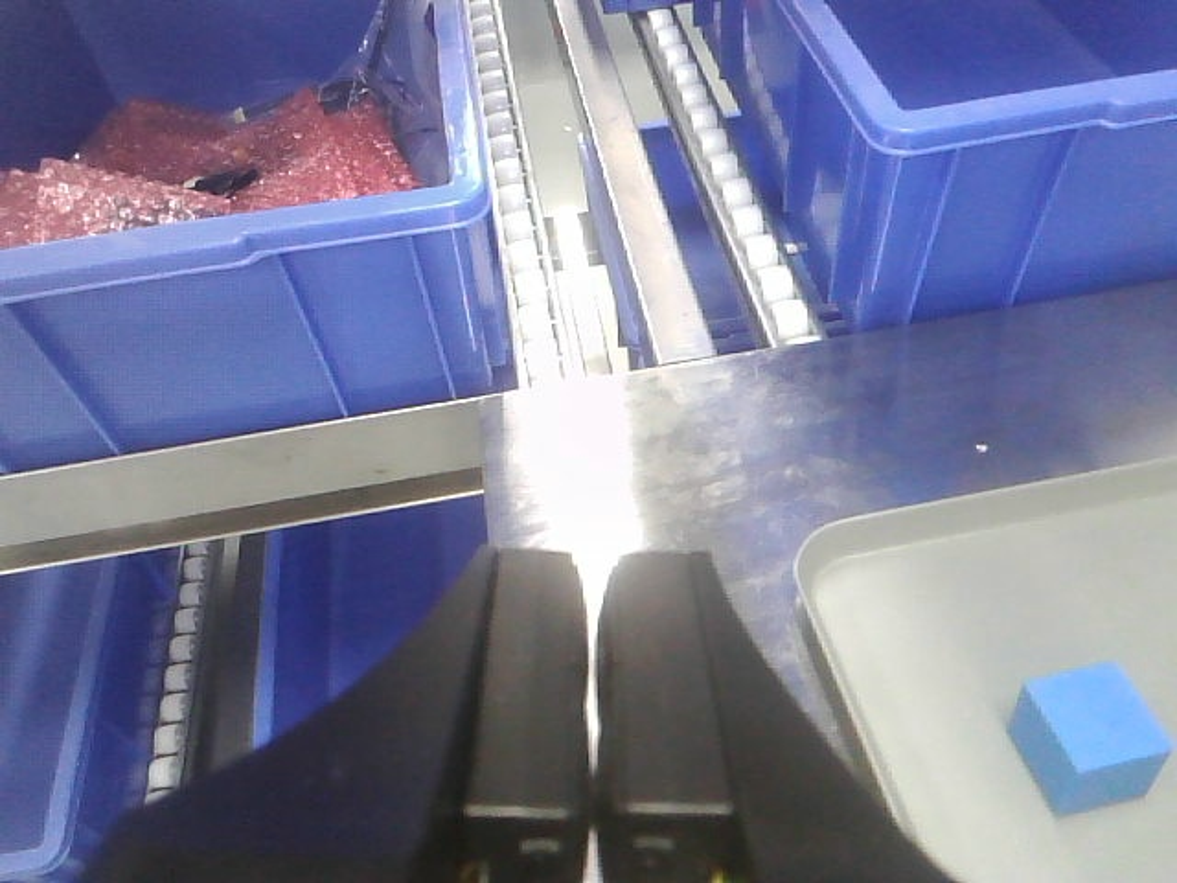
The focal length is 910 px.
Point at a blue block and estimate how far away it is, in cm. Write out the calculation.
Pixel: (1089, 734)
Edges: (1052, 676), (1126, 801)
Apparent span = sqrt((1126 - 1052)^2 + (801 - 676)^2) = 145 px
Actual span: about 4.8 cm
Depth = focal length * actual span / apparent span = 910 * 4.8 / 145 = 30.1 cm
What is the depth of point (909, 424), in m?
0.468
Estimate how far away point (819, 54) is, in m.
0.503
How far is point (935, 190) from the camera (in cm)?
46.6
